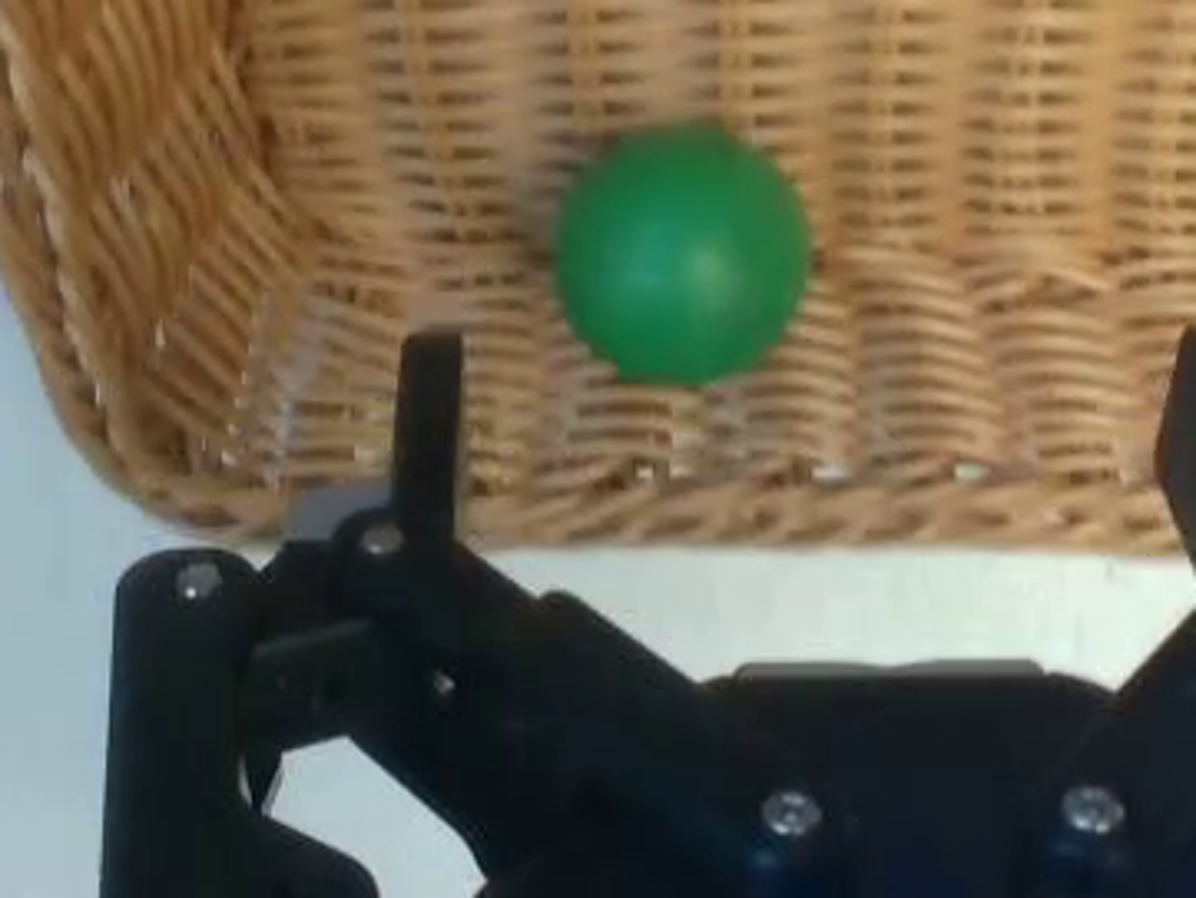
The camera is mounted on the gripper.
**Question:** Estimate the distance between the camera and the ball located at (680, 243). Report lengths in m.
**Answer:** around 0.333 m

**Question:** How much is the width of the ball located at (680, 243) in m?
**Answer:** around 0.044 m

